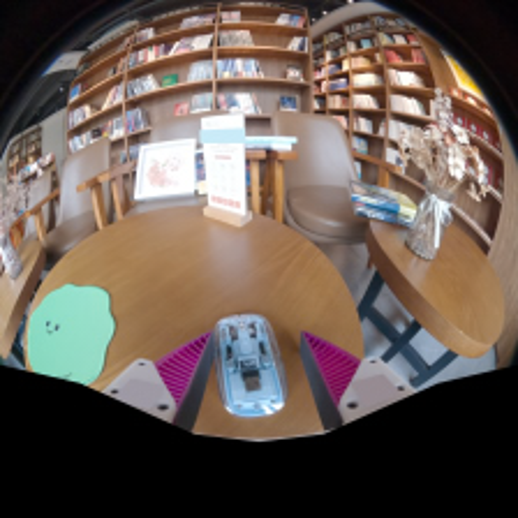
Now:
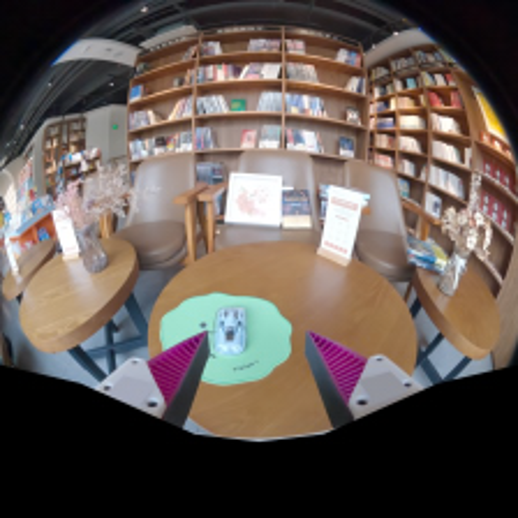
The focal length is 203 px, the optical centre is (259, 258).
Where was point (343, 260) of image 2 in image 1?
[236, 218]
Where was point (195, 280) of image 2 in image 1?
[61, 273]
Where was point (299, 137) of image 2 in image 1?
[233, 101]
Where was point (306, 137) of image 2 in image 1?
[240, 100]
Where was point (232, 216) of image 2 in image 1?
[143, 192]
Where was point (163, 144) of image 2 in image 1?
[98, 135]
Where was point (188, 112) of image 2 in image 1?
[119, 98]
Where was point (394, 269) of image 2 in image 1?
[340, 227]
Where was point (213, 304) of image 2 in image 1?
[62, 299]
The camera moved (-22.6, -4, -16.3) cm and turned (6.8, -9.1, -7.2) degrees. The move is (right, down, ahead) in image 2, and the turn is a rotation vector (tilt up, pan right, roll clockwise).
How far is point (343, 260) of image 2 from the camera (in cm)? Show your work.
Same point in image 1: (236, 218)
Lens distortion: too large to triangulate
Depth: about 57.5 cm
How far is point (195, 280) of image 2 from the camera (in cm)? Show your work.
Same point in image 1: (61, 273)
Lens distortion: too large to triangulate
Depth: about 49.1 cm
